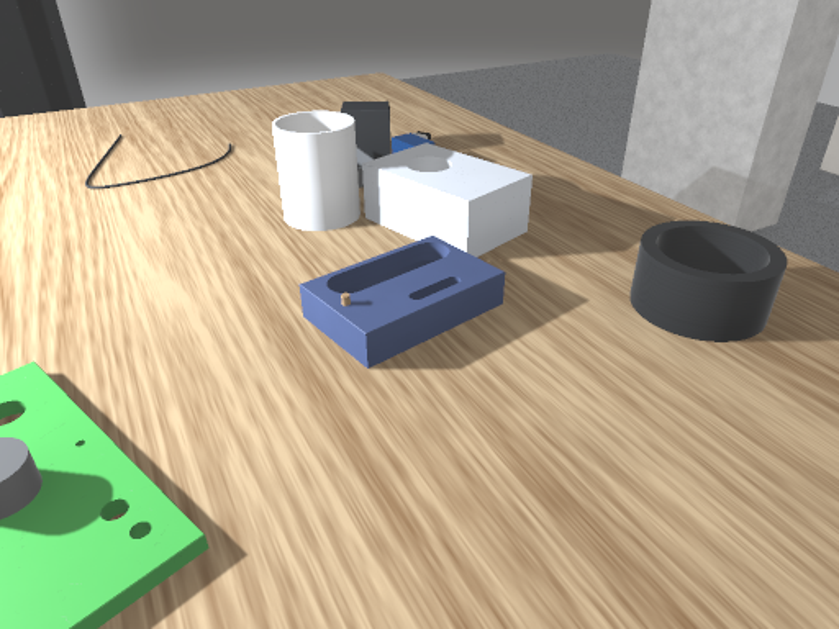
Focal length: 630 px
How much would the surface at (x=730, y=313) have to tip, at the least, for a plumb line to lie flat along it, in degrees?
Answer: 0
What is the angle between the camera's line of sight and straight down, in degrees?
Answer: 57
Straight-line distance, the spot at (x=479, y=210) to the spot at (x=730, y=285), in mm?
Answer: 201
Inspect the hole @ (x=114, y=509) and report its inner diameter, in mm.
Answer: 13
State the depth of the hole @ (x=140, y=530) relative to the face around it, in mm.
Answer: 5
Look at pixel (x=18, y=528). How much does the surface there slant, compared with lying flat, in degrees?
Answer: 0
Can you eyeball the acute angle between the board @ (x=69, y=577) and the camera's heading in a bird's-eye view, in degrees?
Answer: 48
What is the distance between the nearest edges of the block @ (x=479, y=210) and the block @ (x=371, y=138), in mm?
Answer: 113
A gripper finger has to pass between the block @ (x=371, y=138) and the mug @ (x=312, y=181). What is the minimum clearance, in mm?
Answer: 83
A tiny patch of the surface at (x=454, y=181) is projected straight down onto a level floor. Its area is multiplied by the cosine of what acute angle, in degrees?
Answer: 0
